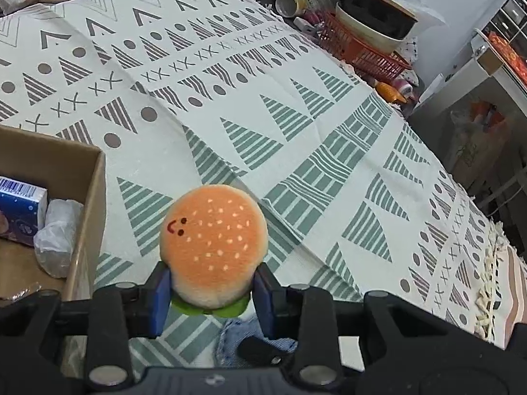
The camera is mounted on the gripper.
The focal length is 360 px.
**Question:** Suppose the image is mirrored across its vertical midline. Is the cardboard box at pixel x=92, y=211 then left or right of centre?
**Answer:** right

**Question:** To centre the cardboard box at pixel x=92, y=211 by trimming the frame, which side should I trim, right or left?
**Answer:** right

